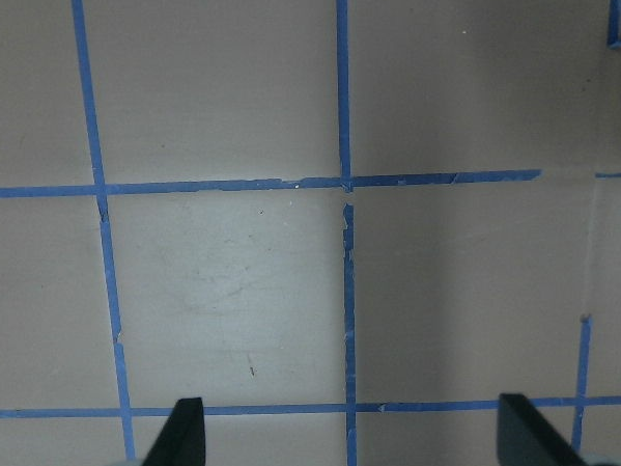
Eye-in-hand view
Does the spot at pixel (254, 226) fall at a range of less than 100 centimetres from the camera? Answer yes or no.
Yes
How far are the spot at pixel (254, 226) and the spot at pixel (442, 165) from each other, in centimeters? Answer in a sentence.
The real-world distance between the spot at pixel (254, 226) and the spot at pixel (442, 165) is approximately 19 centimetres.
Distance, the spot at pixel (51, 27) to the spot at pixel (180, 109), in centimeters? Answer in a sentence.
A string stretched from the spot at pixel (51, 27) to the spot at pixel (180, 109) would measure 14 centimetres.
